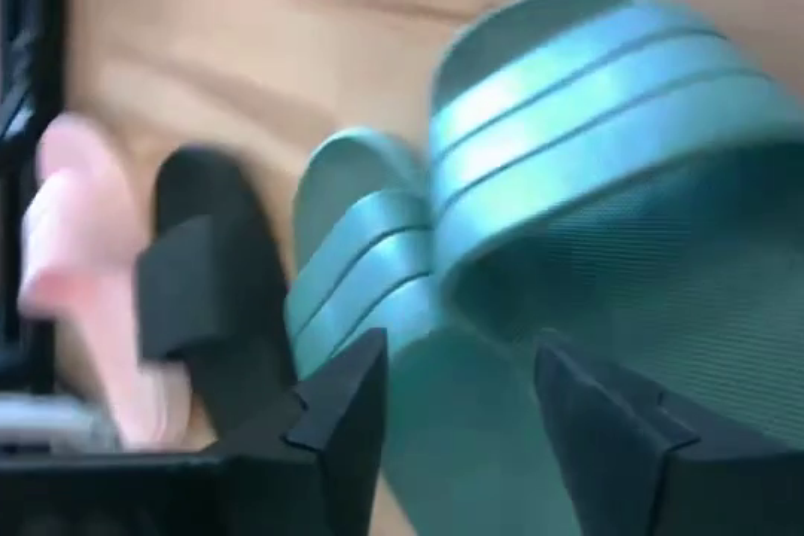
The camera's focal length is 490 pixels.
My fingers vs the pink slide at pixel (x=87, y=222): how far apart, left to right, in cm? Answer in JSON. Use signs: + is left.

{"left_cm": 25.0}

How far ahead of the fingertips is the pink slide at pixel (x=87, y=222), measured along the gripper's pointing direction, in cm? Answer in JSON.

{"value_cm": 23.2}

